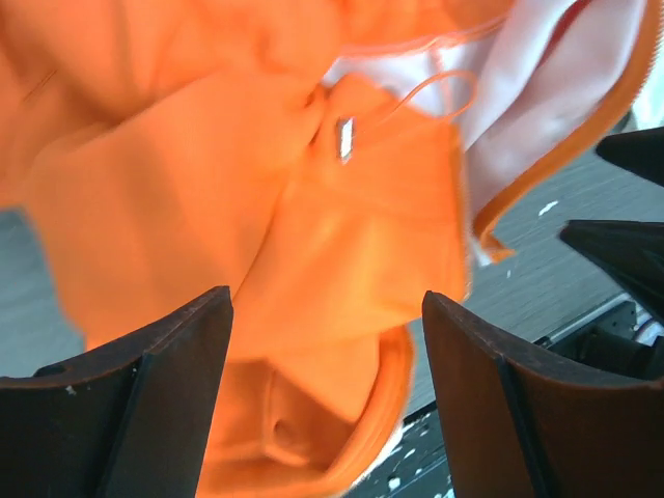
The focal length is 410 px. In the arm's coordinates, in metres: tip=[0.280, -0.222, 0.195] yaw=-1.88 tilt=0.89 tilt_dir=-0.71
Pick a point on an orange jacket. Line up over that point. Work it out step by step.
Orange jacket: pixel (173, 137)
Spot straight below the gripper: (275, 275)
Offset right in the image: about -0.047 m
Offset up in the image: about 0.062 m
Image right, in the arm's axes = (cos(yaw), sin(yaw)) = (cos(-1.88), sin(-1.88)) = (-0.304, -0.953)
Image up, in the arm's axes = (-sin(yaw), cos(yaw)) = (0.953, -0.304)
Move = offset right * image right + offset up * image up = -0.047 * (-0.304, -0.953) + 0.062 * (0.953, -0.304) = (0.073, 0.026) m
Goal = tip + move = (0.280, -0.222) + (0.073, 0.026) = (0.353, -0.196) m
Distance to move = sqrt(0.073^2 + 0.026^2) = 0.077 m
Lined up already (within 0.02 m)? 0.077 >= 0.02, so no
